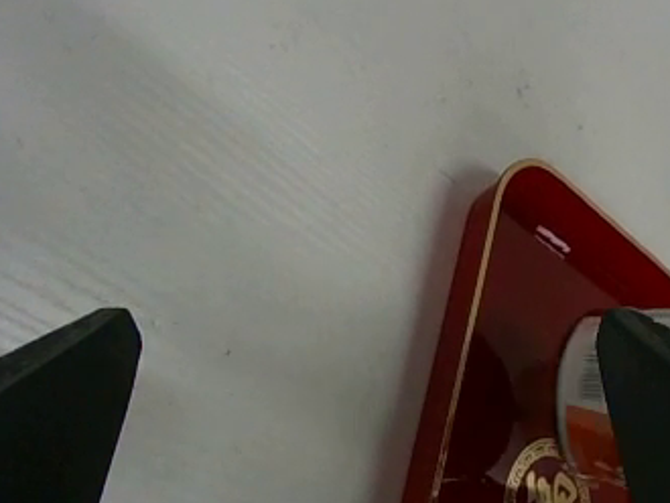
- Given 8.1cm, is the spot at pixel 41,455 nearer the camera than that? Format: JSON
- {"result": false}
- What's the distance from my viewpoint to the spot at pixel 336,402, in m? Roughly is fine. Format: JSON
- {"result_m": 0.24}
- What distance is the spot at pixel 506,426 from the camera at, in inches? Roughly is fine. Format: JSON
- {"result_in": 11}
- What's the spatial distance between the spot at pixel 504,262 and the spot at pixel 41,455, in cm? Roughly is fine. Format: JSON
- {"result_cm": 22}
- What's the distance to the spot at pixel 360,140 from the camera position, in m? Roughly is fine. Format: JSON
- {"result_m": 0.27}
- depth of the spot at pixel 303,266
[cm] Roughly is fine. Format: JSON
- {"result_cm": 24}
